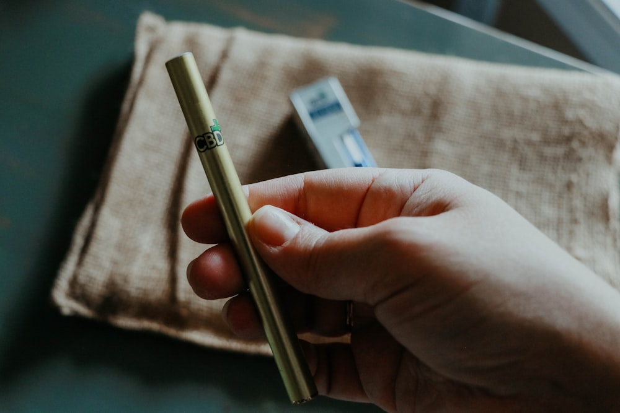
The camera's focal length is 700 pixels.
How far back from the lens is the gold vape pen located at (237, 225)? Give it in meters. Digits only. 0.215
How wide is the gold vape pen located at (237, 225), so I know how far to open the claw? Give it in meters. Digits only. 0.008
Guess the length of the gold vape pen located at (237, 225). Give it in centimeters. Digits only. 11.2
